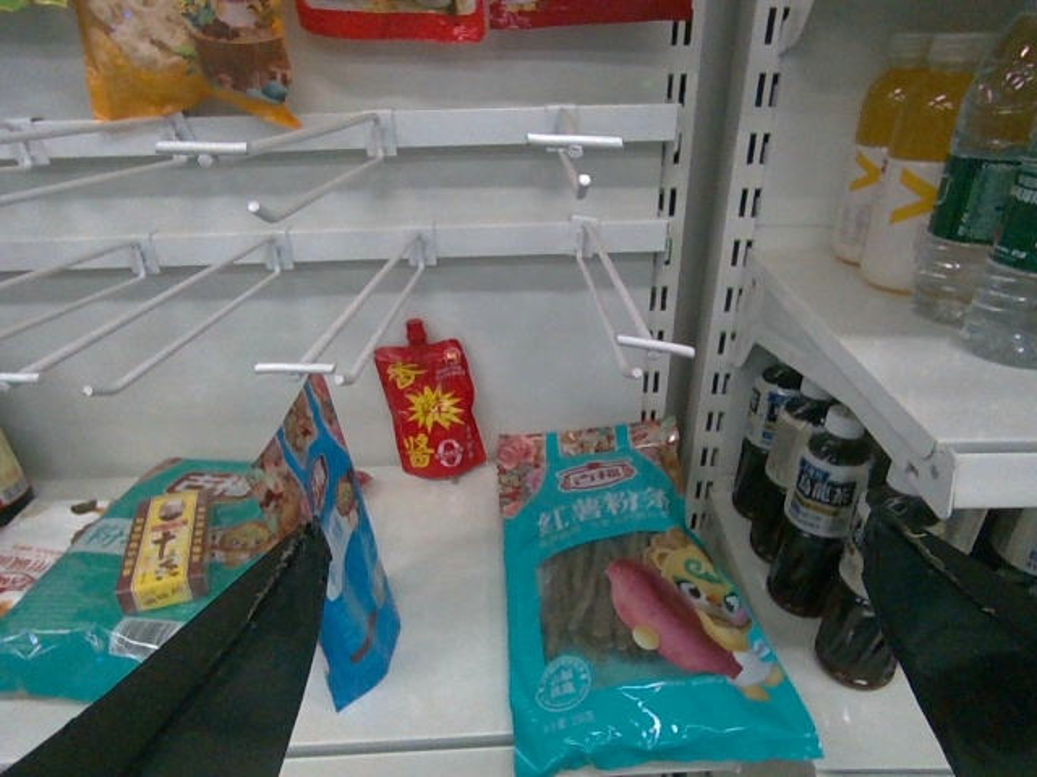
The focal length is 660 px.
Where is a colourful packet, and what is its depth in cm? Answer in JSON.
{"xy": [159, 57], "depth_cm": 48.9}
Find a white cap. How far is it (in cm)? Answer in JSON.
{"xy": [840, 421], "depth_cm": 53.3}
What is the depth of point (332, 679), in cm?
45.2
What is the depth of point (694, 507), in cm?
77.8
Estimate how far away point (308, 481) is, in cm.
43.3
